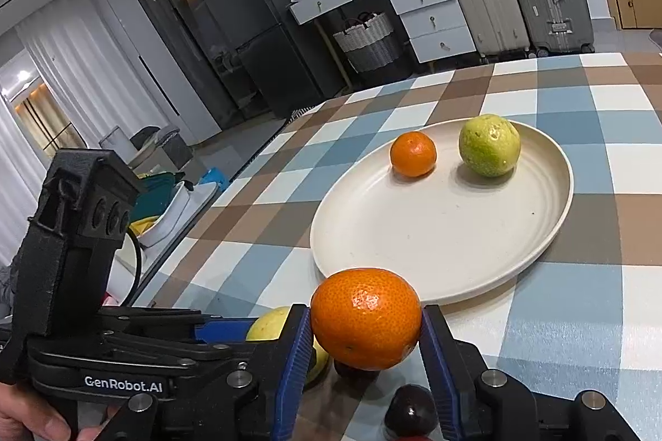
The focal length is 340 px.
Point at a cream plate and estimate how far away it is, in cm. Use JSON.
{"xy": [455, 231], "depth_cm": 23.2}
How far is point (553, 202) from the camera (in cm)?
20.2
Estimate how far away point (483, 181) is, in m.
0.253
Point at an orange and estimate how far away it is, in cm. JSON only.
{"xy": [365, 311], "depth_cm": 10.8}
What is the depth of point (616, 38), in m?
1.314
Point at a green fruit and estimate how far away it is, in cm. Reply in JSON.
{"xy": [489, 138], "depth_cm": 22.3}
